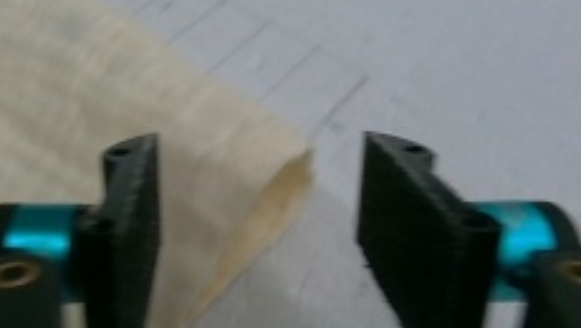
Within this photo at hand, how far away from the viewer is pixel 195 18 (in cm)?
18.8

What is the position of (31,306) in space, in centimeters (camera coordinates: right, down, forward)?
(-2.9, 1.6, 5.9)

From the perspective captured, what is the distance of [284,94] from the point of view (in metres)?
0.173

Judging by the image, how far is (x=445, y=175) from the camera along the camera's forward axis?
0.161 meters

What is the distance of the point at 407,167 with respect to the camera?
3.55 inches

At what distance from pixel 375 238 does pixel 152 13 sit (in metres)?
0.126

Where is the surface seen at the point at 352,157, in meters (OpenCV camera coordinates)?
(0.017, -0.002, 0.161)

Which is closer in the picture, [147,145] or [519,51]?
[147,145]

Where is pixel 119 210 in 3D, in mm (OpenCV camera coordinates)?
(-24, 7, 76)

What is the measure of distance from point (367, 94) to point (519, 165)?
0.154 ft

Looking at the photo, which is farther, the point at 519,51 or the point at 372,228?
the point at 519,51

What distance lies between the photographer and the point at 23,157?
14.6 cm

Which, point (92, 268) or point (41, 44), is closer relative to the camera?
point (92, 268)

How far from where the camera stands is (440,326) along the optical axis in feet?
0.266

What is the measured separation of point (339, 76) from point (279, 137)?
5.4cm

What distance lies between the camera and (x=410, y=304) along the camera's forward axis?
90 millimetres

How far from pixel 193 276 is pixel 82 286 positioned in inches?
1.75

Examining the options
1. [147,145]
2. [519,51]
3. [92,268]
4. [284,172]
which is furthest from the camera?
[519,51]

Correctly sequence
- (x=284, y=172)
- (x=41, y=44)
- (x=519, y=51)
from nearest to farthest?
(x=284, y=172), (x=41, y=44), (x=519, y=51)

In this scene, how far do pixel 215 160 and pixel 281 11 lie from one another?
8.4cm

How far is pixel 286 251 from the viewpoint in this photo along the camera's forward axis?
5.36 inches

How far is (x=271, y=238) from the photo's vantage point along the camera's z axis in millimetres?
128

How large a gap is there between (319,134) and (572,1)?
0.116m
